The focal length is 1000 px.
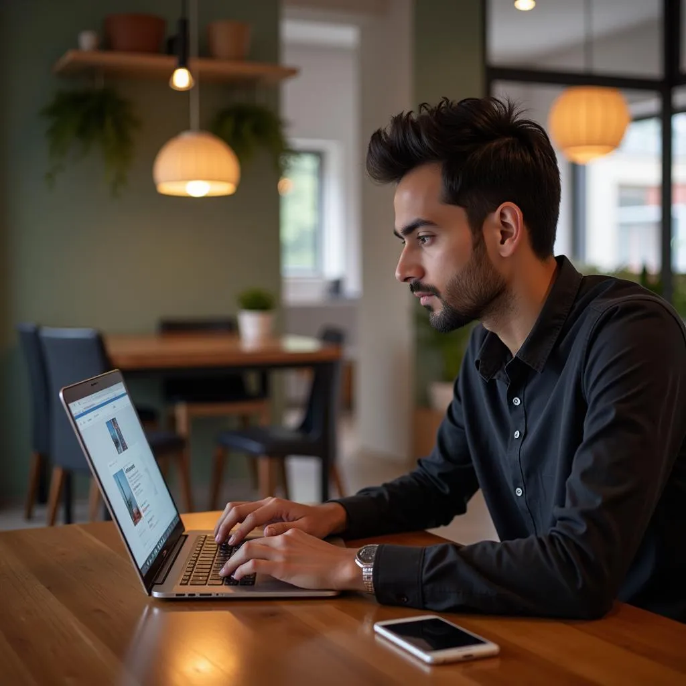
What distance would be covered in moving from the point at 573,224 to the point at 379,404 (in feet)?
8.14

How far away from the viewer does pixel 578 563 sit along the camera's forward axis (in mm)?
1121

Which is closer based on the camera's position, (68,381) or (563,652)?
(563,652)

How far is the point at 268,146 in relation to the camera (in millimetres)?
5145

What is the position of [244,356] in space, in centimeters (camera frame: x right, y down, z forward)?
(-38, 5, 391)

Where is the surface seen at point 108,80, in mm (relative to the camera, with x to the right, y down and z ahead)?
(-1133, -1272, 4859)

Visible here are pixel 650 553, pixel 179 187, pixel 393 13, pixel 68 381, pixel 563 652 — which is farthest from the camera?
pixel 393 13

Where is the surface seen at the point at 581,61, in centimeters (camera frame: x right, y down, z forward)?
(139, -164, 584)

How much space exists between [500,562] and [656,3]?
5574 mm

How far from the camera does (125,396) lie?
4.62ft

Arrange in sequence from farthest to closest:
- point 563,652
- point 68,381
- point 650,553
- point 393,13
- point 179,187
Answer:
point 393,13 → point 179,187 → point 68,381 → point 650,553 → point 563,652

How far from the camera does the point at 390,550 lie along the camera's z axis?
120 centimetres

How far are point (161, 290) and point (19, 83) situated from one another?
1.18 m

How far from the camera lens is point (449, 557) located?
1.17 m

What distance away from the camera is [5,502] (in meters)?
4.82

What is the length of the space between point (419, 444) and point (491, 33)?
7.70ft

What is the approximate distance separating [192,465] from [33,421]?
2.91ft

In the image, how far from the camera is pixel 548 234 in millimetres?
1447

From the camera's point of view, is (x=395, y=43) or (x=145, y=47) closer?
(x=145, y=47)

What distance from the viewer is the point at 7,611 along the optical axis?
115 cm

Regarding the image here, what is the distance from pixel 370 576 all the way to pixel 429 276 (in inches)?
16.9

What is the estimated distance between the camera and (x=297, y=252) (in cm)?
938

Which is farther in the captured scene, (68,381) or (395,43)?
(395,43)
